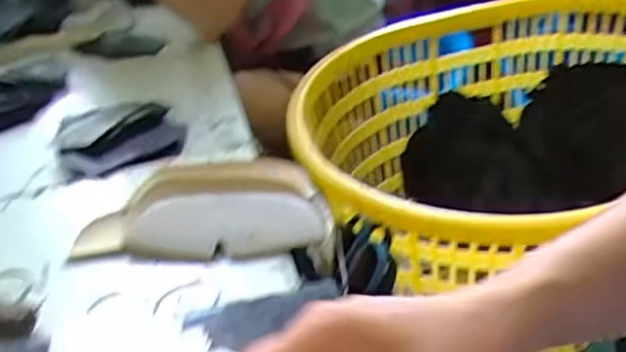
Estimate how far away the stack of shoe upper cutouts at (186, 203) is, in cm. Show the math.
Edges: (74, 241), (333, 241)
True size ≈ 22.8 cm
Size in the image = 333 - 74 = 259 px
Focal length ≈ 620 px
Depth = focal length * true size / size in the image = 620 * 22.8 / 259 = 54.6 cm
